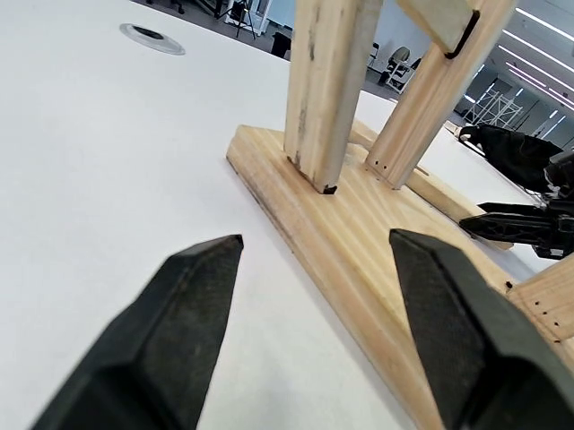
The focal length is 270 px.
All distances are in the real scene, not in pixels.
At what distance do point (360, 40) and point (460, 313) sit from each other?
0.436 ft

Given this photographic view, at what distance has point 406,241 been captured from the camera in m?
0.082

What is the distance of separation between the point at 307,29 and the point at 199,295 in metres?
0.146

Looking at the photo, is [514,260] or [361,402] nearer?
[361,402]

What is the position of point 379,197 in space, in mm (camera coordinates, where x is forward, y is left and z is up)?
(224, -64, 26)

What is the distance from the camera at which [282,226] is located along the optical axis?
0.168m

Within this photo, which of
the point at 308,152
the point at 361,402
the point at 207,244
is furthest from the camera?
the point at 308,152

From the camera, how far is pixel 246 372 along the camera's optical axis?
10.4cm

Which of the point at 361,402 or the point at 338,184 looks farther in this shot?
the point at 338,184

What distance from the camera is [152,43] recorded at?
27.7 cm

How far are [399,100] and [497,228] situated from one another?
0.172 meters

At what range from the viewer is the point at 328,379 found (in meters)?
0.119

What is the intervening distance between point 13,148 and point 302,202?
144 mm

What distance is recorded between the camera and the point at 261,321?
0.123 meters

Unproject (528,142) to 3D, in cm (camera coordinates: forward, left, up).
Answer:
(74.8, -62.6, 23.9)

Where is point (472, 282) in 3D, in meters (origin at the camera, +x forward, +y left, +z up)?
(0.061, -0.038, -0.012)

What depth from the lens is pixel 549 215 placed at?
0.270 metres

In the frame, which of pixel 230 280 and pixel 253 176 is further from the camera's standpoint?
pixel 253 176

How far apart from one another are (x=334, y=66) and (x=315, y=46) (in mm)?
17

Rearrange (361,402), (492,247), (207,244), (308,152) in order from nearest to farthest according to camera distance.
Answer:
(207,244) < (361,402) < (308,152) < (492,247)

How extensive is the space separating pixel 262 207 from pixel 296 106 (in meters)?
0.067

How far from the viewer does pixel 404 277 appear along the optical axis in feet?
0.279

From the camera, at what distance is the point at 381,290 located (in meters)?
0.134
